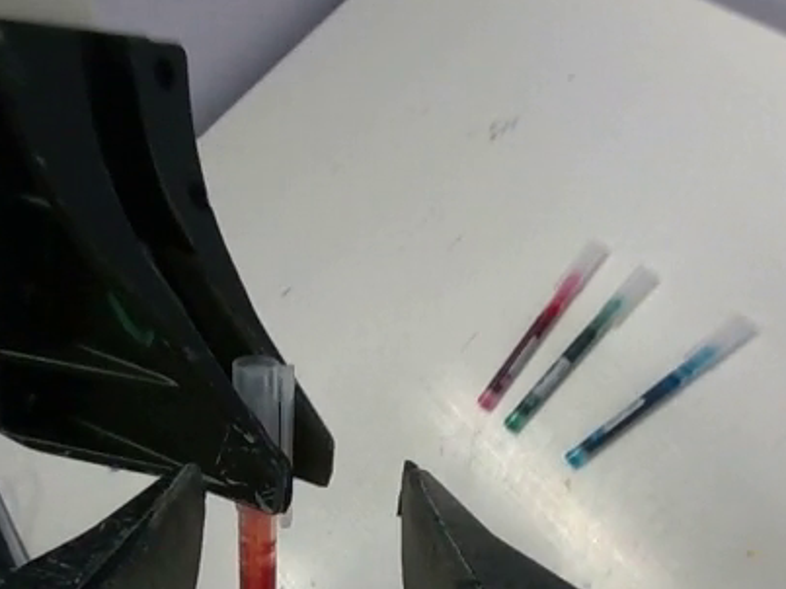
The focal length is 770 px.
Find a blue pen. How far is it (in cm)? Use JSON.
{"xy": [736, 330], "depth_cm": 48.0}
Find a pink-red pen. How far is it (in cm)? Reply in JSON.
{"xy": [593, 256], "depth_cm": 53.8}
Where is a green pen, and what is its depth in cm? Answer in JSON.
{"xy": [642, 281], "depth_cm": 51.6}
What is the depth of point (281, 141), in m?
0.71
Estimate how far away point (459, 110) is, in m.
0.64
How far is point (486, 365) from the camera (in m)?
0.54
